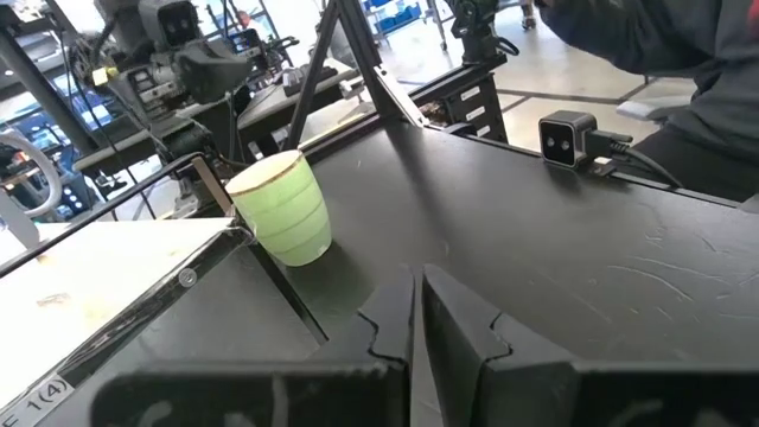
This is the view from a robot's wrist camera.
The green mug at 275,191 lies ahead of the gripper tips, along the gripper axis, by 10.0 inches.
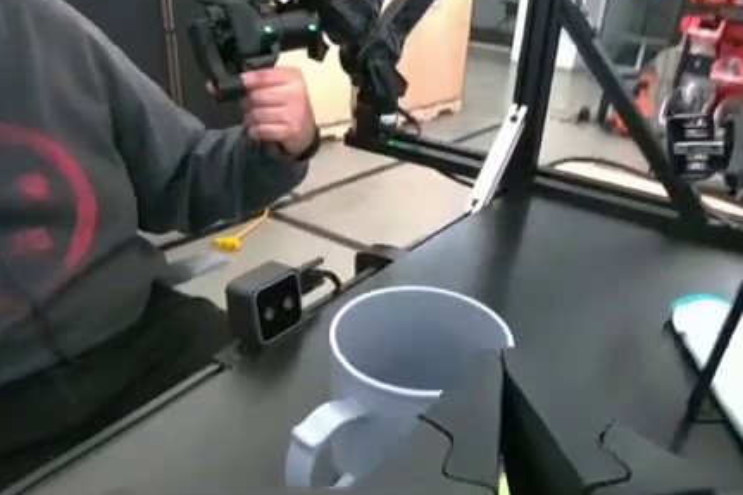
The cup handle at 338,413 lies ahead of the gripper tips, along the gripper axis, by 4.1 inches.
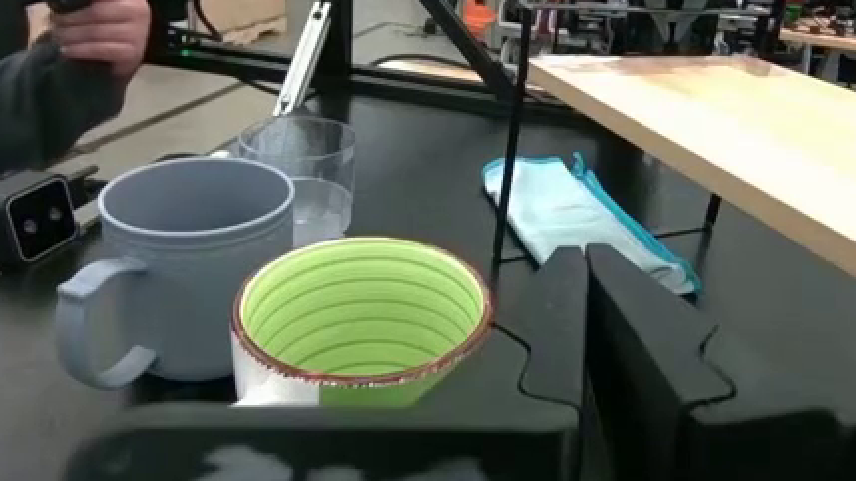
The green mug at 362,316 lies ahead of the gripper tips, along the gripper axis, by 5.2 inches.
